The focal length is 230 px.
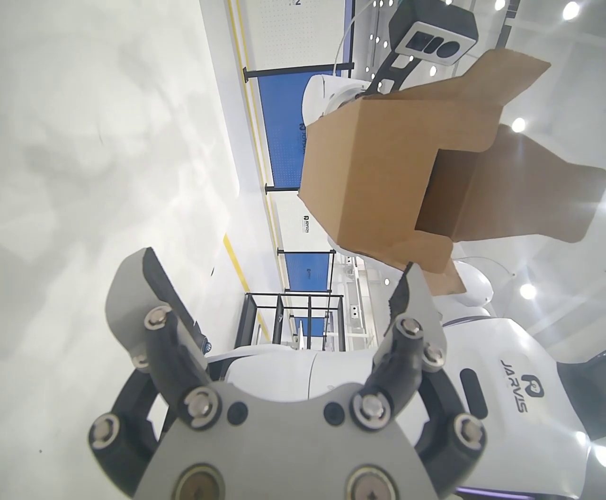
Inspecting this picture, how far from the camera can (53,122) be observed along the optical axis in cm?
15.7

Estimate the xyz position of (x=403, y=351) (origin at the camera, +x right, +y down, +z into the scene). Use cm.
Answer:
(3.7, 3.2, 7.2)

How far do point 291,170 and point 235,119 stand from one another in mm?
1252

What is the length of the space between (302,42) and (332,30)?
1.026 feet

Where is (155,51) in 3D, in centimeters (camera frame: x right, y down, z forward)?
(-16.8, -25.5, 26.6)

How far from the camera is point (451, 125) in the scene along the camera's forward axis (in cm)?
10.8

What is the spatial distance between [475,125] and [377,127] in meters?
0.051

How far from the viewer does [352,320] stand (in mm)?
5359

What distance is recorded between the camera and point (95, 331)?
20.0 cm

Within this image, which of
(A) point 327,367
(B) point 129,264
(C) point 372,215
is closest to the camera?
(B) point 129,264

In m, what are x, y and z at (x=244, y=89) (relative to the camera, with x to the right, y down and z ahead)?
(-0.519, -1.904, 2.545)

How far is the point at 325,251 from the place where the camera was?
4576 mm

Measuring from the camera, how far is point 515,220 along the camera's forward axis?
0.119 m

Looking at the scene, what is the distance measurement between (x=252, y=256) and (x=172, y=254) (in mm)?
2544

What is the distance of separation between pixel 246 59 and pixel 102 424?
3233 mm

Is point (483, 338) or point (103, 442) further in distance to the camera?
point (483, 338)

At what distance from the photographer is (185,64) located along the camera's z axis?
33.2cm

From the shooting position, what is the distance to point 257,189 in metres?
3.082

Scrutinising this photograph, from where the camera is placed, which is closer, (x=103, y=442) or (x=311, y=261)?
(x=103, y=442)

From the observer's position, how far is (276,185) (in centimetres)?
358.5

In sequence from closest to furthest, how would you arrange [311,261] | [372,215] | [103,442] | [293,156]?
[103,442]
[372,215]
[293,156]
[311,261]

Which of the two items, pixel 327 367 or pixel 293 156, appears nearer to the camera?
pixel 327 367

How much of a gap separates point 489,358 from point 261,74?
3.125 metres
